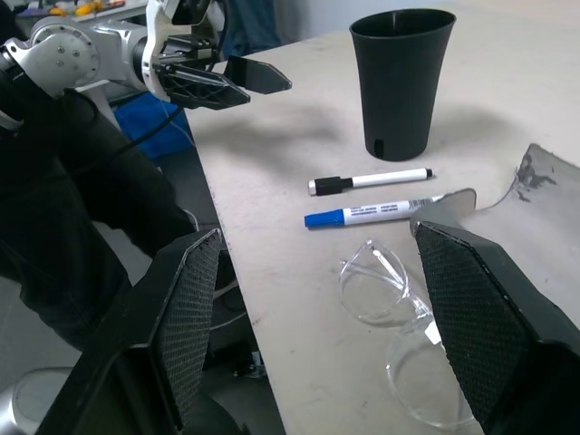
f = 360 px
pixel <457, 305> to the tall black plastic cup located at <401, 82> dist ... 0.263 meters
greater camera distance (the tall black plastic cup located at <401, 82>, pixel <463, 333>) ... The tall black plastic cup located at <401, 82>
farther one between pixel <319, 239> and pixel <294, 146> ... Pixel <294, 146>
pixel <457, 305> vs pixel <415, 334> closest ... Pixel <457, 305>
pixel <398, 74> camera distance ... 0.296 meters
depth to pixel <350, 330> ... 0.216 meters
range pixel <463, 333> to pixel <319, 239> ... 0.199 meters
